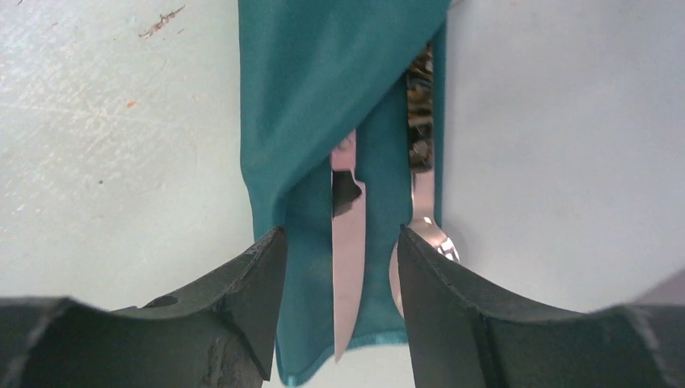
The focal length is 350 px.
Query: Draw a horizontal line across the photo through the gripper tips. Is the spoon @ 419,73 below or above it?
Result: above
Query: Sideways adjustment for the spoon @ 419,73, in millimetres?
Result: 35mm right
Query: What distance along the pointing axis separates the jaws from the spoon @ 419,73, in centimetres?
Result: around 5.9cm
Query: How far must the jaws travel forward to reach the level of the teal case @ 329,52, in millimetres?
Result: around 55mm
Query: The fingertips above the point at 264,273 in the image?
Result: yes
